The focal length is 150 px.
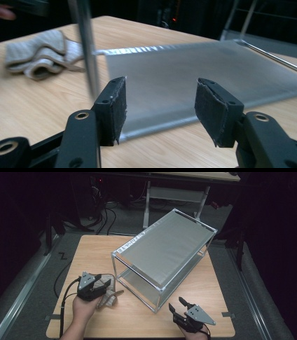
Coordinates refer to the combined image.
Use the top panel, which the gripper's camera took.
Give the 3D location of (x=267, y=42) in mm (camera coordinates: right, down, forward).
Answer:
(1103, -384, 1391)

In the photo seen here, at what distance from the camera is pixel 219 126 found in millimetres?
78

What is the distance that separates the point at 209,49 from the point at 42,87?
1.415 feet

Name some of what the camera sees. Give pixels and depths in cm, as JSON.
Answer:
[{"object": "cloth", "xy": [38, 54], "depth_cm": 29.9}]

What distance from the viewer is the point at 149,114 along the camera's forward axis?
23.7 cm

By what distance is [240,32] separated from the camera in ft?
5.034

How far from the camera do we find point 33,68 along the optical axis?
0.277 m

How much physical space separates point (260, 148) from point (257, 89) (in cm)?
31.3

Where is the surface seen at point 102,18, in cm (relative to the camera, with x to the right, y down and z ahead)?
(-20.0, -28.8, 66.8)

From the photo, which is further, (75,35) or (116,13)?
(116,13)

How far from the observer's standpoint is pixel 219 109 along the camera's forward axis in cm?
7.8

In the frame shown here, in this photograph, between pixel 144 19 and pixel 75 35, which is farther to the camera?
pixel 144 19

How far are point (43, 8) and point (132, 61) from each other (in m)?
0.196

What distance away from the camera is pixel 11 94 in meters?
0.258

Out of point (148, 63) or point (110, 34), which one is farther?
point (110, 34)

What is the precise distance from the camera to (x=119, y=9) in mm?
1502

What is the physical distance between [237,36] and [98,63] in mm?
1587

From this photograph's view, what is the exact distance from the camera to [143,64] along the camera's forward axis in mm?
364
